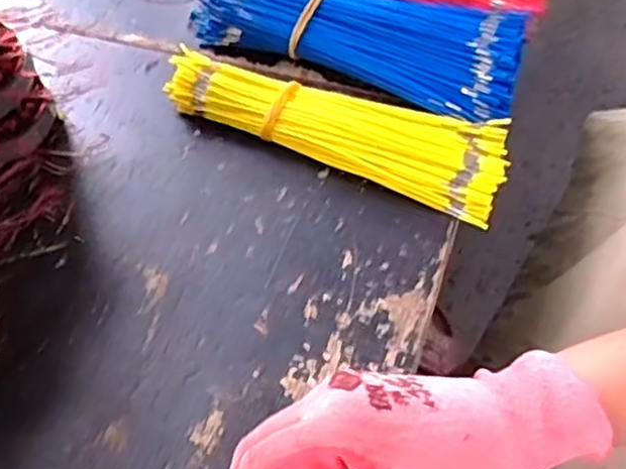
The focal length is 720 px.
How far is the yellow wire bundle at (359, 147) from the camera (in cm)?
49.4
